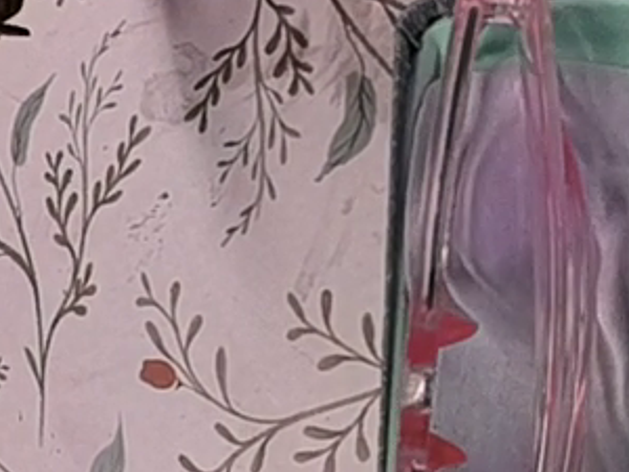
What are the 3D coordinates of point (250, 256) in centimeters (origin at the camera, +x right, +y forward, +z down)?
(-1.5, 16.6, 0.5)

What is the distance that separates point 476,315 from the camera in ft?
0.429

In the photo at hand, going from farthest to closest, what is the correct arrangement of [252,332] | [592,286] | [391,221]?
[252,332] > [391,221] > [592,286]

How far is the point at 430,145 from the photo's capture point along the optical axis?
0.141 metres

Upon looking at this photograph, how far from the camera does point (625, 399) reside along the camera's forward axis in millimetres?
106

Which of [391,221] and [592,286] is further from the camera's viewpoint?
[391,221]

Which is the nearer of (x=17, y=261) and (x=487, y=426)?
(x=487, y=426)

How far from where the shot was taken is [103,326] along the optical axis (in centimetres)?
17.8

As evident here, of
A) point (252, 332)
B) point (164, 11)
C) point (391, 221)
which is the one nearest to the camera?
point (391, 221)

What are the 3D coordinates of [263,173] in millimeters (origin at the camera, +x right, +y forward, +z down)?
(-12, 169, -15)

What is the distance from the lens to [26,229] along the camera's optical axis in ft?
0.641

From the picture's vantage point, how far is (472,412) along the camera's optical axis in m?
0.129

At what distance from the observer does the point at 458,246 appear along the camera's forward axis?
0.135 m

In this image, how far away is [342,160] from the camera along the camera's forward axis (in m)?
0.162

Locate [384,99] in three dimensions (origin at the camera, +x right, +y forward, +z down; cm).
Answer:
(1.6, 16.1, -3.1)

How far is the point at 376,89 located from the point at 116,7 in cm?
8.9

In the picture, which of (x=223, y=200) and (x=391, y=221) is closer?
(x=391, y=221)

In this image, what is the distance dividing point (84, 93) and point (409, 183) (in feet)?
0.348

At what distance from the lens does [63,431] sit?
177 millimetres

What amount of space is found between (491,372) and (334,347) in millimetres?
38

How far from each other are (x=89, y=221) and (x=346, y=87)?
7.8 centimetres

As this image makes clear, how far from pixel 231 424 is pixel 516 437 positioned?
67mm

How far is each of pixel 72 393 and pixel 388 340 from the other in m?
0.087
